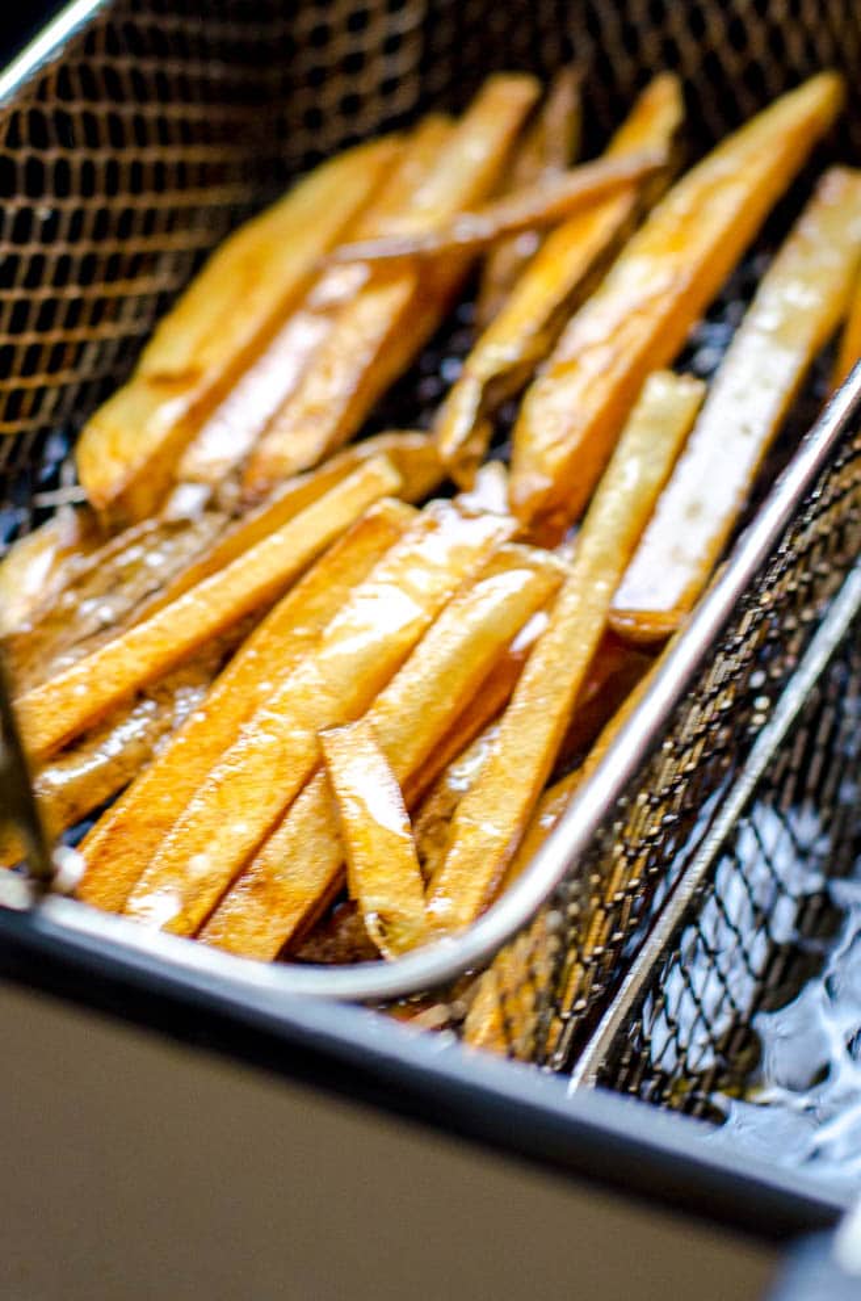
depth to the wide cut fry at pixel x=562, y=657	10.3 inches
